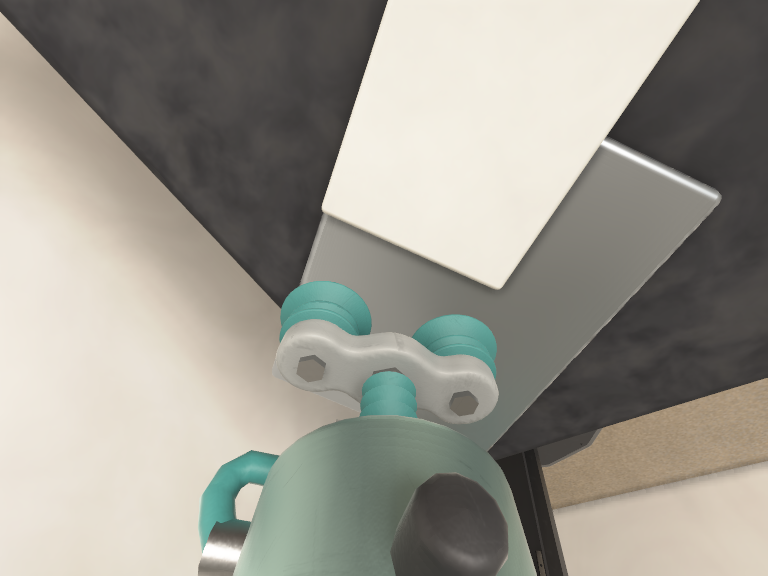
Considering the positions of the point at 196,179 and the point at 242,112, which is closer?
the point at 242,112

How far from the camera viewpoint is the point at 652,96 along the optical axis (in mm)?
239

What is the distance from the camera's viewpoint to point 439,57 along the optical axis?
0.222 meters

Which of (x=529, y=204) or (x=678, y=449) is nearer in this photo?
(x=529, y=204)

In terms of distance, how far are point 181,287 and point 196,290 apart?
0.135 feet

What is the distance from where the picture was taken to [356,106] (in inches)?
9.59

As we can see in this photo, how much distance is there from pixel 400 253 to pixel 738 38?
0.250 metres

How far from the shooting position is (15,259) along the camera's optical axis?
68.8 centimetres

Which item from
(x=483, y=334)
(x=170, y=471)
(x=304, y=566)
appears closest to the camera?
(x=304, y=566)

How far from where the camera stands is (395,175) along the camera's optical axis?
0.261 meters

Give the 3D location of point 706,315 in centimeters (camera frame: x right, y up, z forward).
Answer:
(27.3, -2.3, 30.5)

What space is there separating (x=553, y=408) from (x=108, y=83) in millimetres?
503

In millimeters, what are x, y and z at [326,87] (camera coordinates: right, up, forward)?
(-43, 148, 267)

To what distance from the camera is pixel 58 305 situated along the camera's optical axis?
2.325 ft

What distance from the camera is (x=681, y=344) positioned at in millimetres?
321

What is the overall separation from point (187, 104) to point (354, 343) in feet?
0.932

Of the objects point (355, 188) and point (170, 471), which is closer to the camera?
point (355, 188)

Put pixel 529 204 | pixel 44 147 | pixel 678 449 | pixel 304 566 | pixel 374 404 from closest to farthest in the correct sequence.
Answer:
pixel 304 566 → pixel 374 404 → pixel 529 204 → pixel 44 147 → pixel 678 449

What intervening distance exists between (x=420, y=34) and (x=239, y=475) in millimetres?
246

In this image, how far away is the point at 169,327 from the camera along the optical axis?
0.873 meters

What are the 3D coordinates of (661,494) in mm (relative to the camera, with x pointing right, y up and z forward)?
(1086, -808, 1410)

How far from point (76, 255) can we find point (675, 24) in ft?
3.326

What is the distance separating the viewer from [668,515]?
134.8 centimetres
